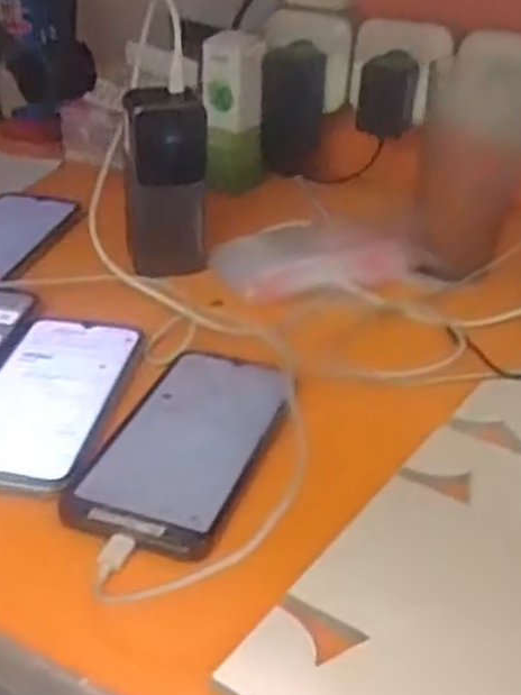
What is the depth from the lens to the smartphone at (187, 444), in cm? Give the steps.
Opposite edges: (244, 359), (140, 546)
Physical size parallel to the image plane: about 11.8 cm
Size in the image = sqrt((244 - 140)^2 + (546 - 359)^2) = 214 px
Focal length: about 890 px
Distance from the camera = focal length * physical size / size in the image = 890 * 11.8 / 214 = 49.1 cm
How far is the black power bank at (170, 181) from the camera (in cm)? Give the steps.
Opposite edges: (164, 87), (166, 277)
Physical size parallel to the image plane: about 14.2 cm
Size in the image = sqrt((166 - 164)^2 + (277 - 87)^2) = 190 px
Distance from the camera = focal length * physical size / size in the image = 890 * 14.2 / 190 = 66.5 cm
